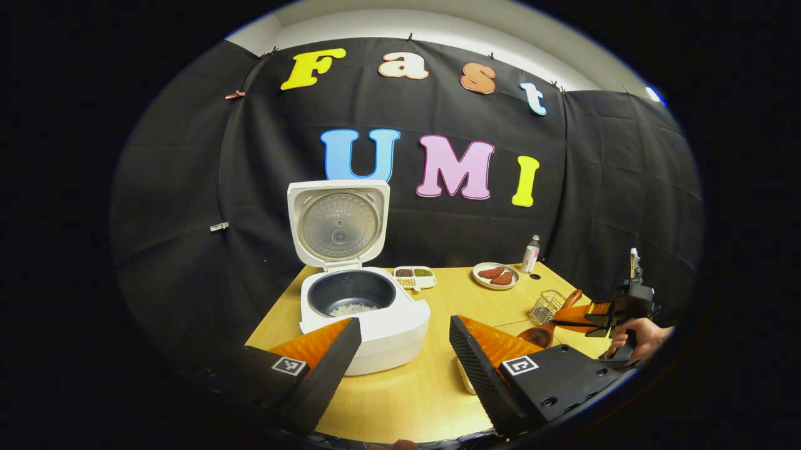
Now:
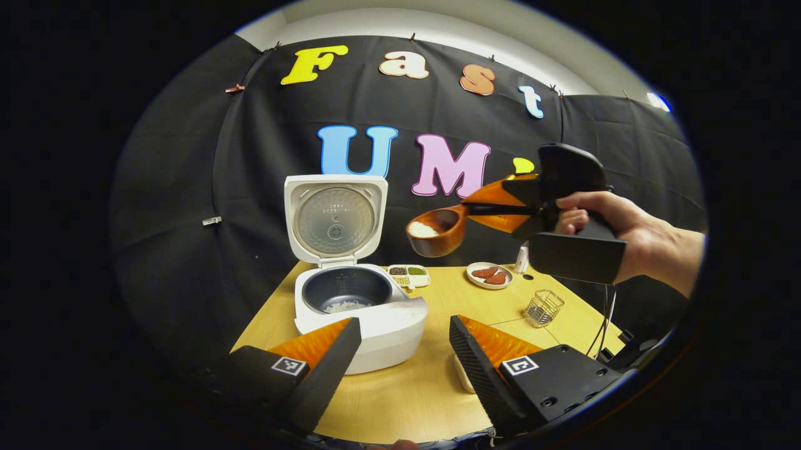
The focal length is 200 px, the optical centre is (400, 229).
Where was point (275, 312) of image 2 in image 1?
[282, 316]
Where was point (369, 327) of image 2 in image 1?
[373, 329]
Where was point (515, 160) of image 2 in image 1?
[520, 158]
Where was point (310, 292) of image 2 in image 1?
[316, 295]
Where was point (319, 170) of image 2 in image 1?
[323, 174]
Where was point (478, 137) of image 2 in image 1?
[481, 136]
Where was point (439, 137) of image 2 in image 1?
[442, 138]
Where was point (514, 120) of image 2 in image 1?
[517, 118]
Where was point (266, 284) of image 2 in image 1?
[274, 288]
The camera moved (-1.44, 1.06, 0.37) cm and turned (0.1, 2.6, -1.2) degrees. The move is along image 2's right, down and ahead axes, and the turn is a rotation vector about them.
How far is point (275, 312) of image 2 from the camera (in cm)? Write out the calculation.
In image 1: (282, 316)
Lens distortion: too large to triangulate
Depth ≈ 44.3 cm
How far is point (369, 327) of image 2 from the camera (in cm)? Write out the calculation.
In image 1: (373, 329)
Lens distortion: too large to triangulate
Depth ≈ 26.0 cm
